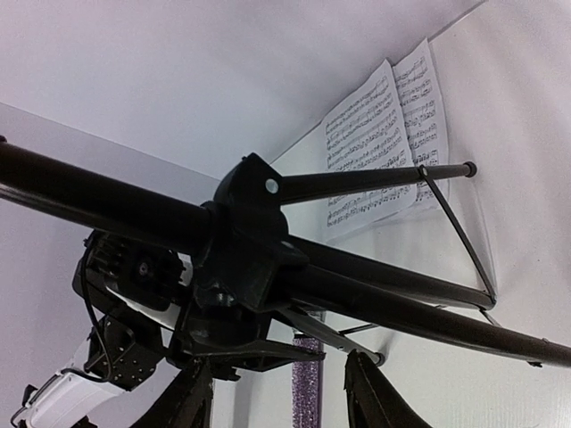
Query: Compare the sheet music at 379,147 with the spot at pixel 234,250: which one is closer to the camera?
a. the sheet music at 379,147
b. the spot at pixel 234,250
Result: b
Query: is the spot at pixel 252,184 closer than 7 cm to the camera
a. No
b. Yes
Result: a
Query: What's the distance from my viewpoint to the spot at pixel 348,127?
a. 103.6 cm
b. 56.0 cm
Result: b
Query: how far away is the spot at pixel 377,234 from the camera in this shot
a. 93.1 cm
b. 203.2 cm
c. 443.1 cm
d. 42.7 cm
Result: d
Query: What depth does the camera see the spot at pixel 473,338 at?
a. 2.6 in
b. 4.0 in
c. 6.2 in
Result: b
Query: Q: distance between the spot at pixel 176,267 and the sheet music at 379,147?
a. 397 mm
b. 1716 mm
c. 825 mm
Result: a
